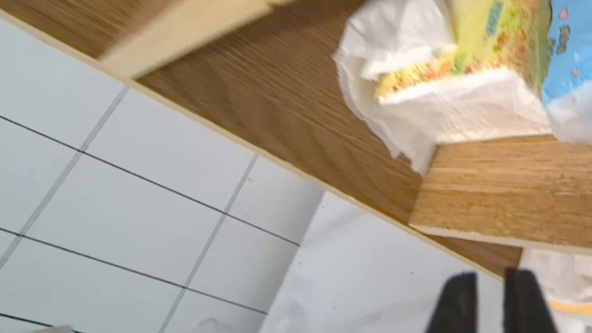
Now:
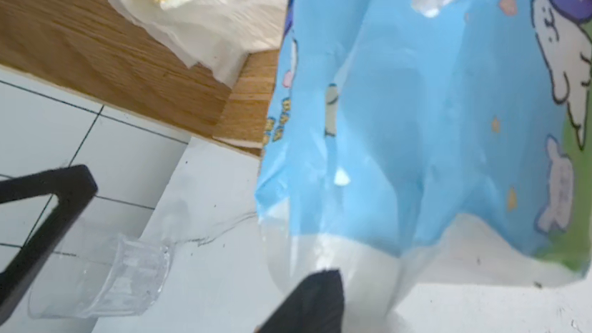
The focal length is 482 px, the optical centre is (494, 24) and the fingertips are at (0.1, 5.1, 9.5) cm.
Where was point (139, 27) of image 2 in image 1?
[362, 121]
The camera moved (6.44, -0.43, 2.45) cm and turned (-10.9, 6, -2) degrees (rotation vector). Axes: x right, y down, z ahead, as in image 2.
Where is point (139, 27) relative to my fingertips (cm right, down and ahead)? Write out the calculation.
Match in image 1: (362, 121)
Lens distortion: small
Corrected for the turn = (362, 121) rotated by (10.9, -6, 2) degrees = (307, 24)
Shift in x = 307 - 139 = 168 px
Pixels from centre = 307 - 494 = -187 px
Depth = (focal length · move right - pixels from centre · move ahead) / shift = (482 · 6.44 - (-187) · 2.45) / 168 = (3104.08 - (-458.15)) / 168 = 3562.23 / 168 = 21.2 cm
Right of the camera = (x - centre x) · depth / focal length = (139 - 494) · 21.2 / 482 = -15.6 cm
Down from the camera = (y - centre y) · depth / focal length = (27 - 24) · 21.2 / 482 = 0.1 cm
Offset = (right, down, depth) - fingertips = (-15.6, 0.1, 21.2) - (0.1, 5.1, 9.5) = (-15.7, -5.0, 11.7) cm
Is that point where the fingertips would close? no
